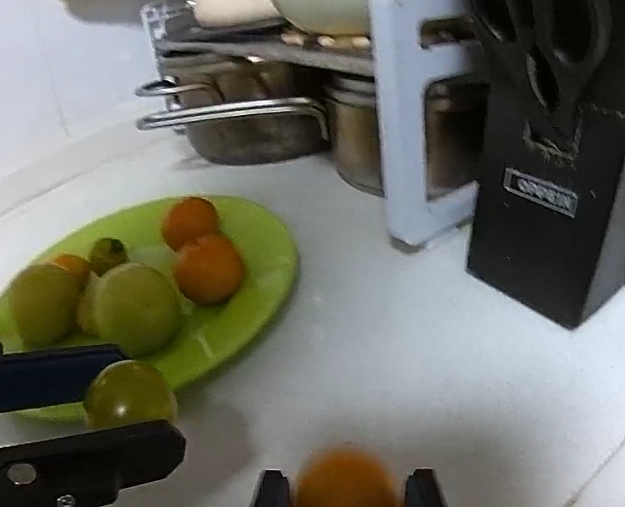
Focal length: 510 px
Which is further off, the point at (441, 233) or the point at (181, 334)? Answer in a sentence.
Given the point at (441, 233) and the point at (181, 334), the farther one from the lens is the point at (441, 233).
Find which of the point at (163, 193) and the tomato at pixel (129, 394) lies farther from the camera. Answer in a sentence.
Comparing the tomato at pixel (129, 394) and the point at (163, 193), the more distant object is the point at (163, 193).
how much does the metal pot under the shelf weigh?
Can't tell the pot's weight from a photo.
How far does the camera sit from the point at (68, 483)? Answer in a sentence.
The z-distance from the camera to the point at (68, 483) is 0.102 m.
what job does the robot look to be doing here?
Looks like it's picking up or placing small round fruit or veg around the plate.
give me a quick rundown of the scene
A white countertop with a green plate of round green and orange produce on the left and a black knife block on the right. Behind them is a light-coloured rack with a metal pot and jars under its shelf. Dark gripper jaws come in from the left and the bottom, each with a small round item between them.
